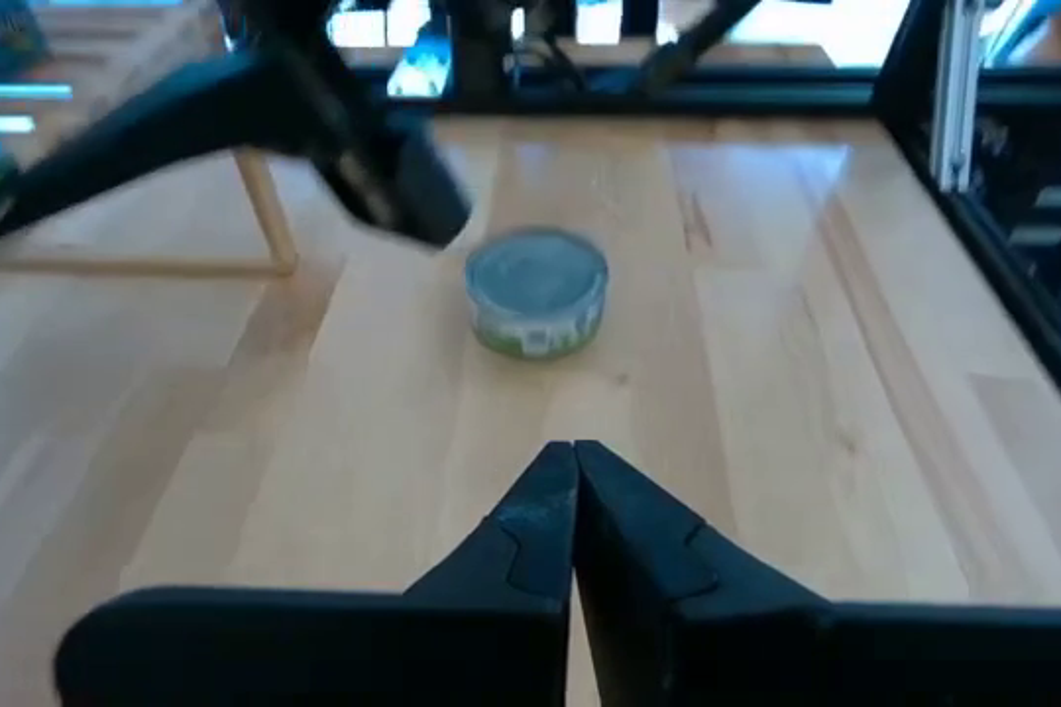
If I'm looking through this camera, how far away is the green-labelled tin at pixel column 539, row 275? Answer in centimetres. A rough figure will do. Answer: Around 37cm
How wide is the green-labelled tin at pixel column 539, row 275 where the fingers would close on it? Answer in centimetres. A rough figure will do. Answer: Around 8cm
